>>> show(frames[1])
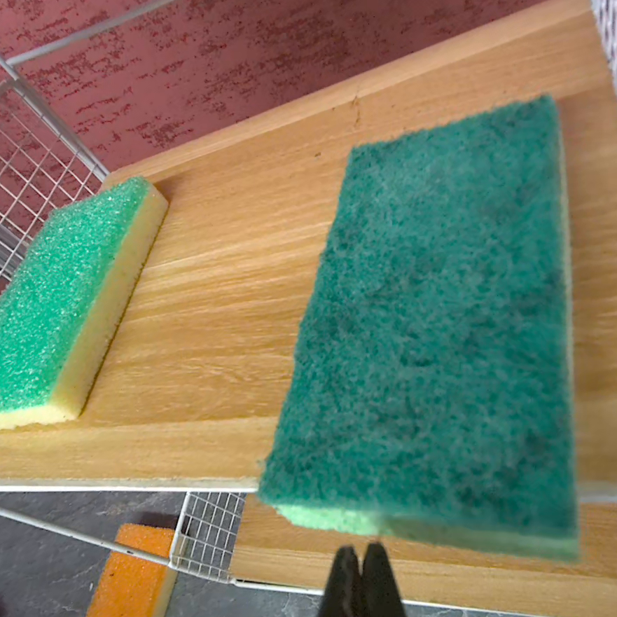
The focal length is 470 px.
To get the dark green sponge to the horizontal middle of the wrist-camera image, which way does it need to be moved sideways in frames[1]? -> left
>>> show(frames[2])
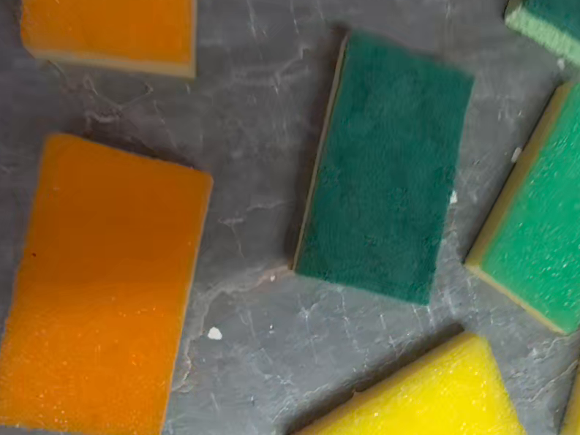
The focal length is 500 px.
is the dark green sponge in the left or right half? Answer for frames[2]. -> right
